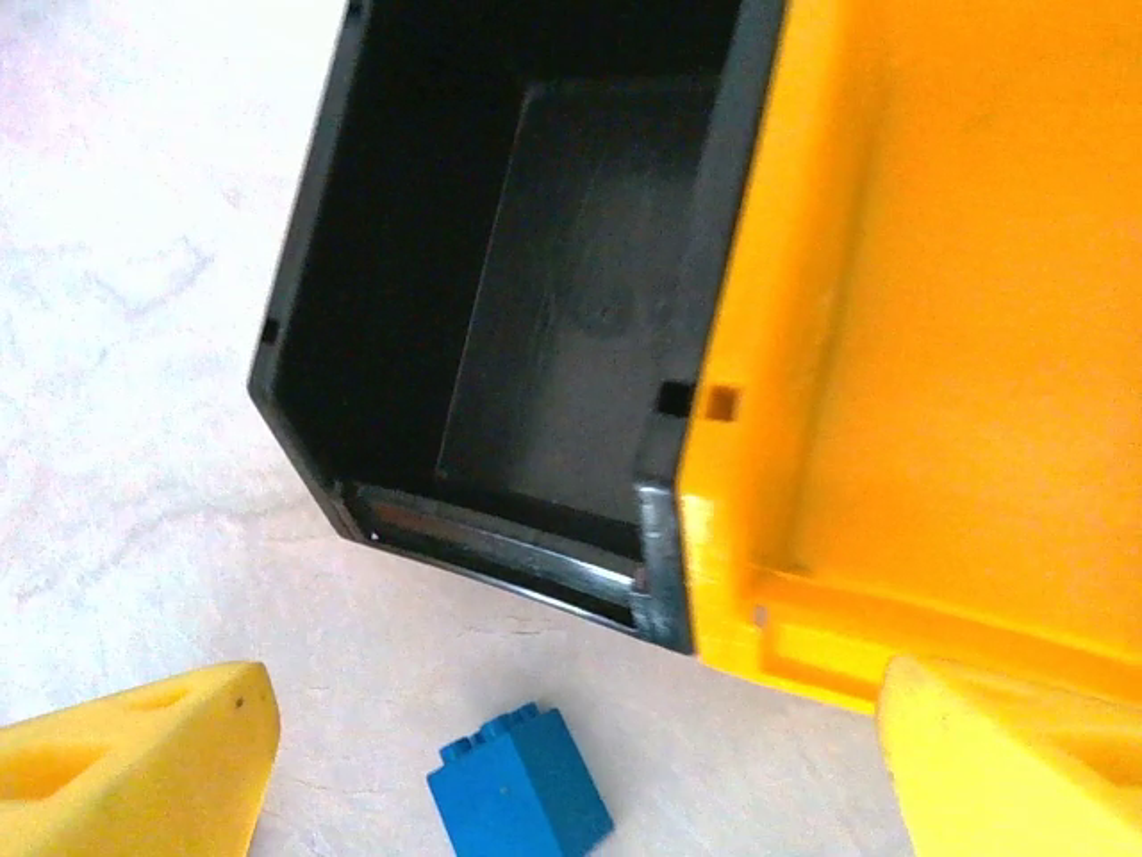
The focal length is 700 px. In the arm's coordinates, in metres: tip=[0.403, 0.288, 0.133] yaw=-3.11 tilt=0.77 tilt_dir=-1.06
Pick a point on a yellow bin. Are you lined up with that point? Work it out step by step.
Yellow bin: pixel (964, 320)
Spot straight below the gripper: (707, 644)
Error right in the picture ≈ 0.064 m
Error up in the picture ≈ 0.080 m
Picture right, in the arm's axes = (cos(yaw), sin(yaw)) = (cos(-3.11), sin(-3.11)) = (-1.000, -0.032)
Picture up, in the arm's axes = (-sin(yaw), cos(yaw)) = (0.032, -1.000)
Move = error right × picture right + error up × picture up = 0.064 × (-1.000, -0.032) + 0.080 × (0.032, -1.000) = (-0.061, -0.082) m
Goal = tip + move = (0.403, 0.288) + (-0.061, -0.082) = (0.342, 0.206) m
Distance to move = √((-0.061)² + (-0.082)²) = 0.102 m
Lined up (within 0.02 m)? 0.102 ≥ 0.02, so no
